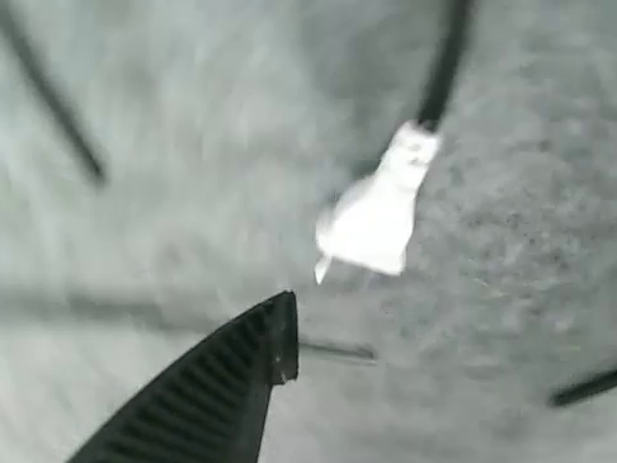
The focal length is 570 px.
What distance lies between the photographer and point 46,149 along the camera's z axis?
0.150 m

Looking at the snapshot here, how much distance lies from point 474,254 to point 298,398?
0.083m

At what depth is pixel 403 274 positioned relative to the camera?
0.165 meters

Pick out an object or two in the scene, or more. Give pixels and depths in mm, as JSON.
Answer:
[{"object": "plug", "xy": [373, 222], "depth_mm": 151}]

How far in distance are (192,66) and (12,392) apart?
0.464 feet

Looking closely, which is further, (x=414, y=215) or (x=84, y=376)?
(x=84, y=376)

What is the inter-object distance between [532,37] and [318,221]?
0.070m

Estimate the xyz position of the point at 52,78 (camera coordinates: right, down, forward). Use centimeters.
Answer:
(-6.0, -3.6, 13.8)

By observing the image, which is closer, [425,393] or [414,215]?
[414,215]

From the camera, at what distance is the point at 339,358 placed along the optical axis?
18.7 cm

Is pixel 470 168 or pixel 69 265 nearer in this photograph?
pixel 470 168

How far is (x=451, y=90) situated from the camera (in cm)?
13.2

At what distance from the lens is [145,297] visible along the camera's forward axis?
0.582ft

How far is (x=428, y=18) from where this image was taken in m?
0.124

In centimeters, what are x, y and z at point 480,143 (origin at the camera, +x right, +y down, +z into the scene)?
(4.3, -2.2, 13.9)

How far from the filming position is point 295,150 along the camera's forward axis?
0.145 meters

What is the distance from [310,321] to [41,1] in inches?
4.33

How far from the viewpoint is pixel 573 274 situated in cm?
16.0
